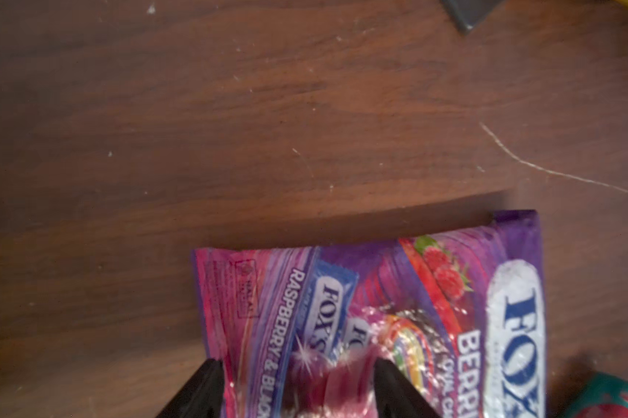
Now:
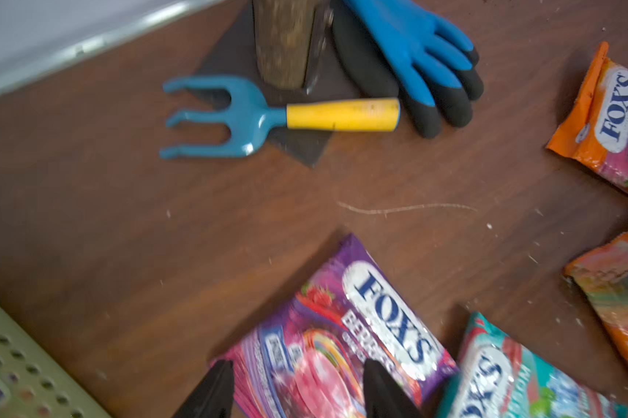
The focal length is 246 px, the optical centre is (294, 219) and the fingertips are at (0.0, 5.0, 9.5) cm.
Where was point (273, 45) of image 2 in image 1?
out of view
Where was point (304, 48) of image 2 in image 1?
out of view
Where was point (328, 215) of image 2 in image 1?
[461, 139]
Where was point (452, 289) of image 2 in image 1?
[589, 331]
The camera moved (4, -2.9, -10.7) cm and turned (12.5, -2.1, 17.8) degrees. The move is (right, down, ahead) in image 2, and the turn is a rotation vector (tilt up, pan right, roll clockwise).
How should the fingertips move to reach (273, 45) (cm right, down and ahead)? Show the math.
Match in image 1: out of view, so can't triangulate
Estimated depth ≈ 20.0 cm
Right of the camera ≈ -1.7 cm
Down from the camera ≈ -13.3 cm
Offset = (right, down, depth) - fingertips = (-1.7, -13.3, 20.0) - (0.0, 5.0, 9.5) = (-1.7, -18.3, 10.5) cm
Between the fingers? no
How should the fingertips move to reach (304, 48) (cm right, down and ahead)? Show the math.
Match in image 1: out of view, so can't triangulate
Estimated depth ≈ 20.1 cm
Right of the camera ≈ 0.8 cm
Down from the camera ≈ -13.2 cm
Offset = (right, down, depth) - fingertips = (0.8, -13.2, 20.1) - (0.0, 5.0, 9.5) = (0.8, -18.2, 10.6) cm
Between the fingers? no
